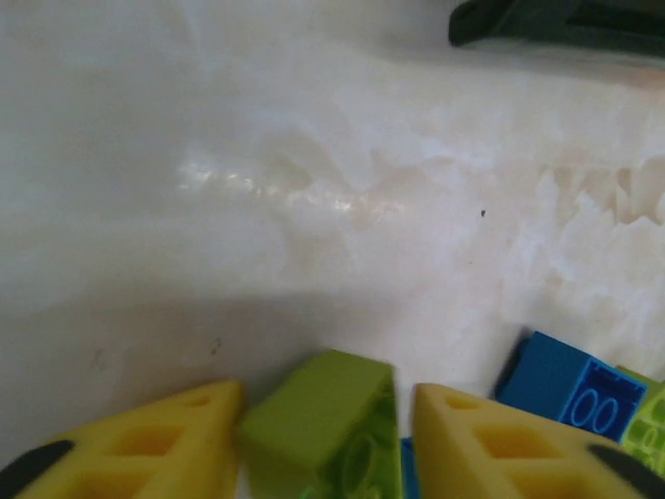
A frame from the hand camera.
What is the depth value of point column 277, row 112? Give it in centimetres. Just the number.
8.4
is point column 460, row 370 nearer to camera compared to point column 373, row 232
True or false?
False.
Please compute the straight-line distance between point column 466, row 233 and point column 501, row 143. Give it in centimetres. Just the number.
2.7
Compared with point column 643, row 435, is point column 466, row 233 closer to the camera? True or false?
True.
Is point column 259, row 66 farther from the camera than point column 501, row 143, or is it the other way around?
point column 501, row 143
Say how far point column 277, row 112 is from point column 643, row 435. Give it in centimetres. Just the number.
19.0
